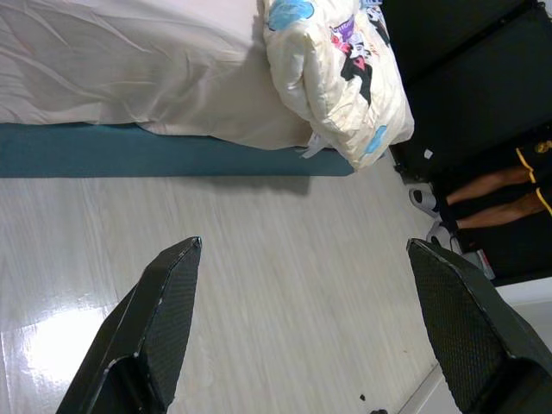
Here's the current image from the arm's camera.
<question>In three-dimensional space, how far apart are the duvet near (332, 64) and the spot at (279, 189)?</question>
<answer>63.5 centimeters</answer>
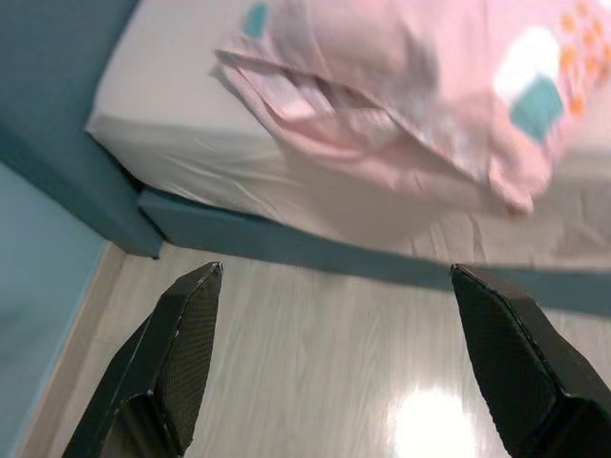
<question>In three-dimensional space, how far apart are the spot at (533, 165) and the spot at (299, 110)?</question>
<answer>26.4 centimeters</answer>
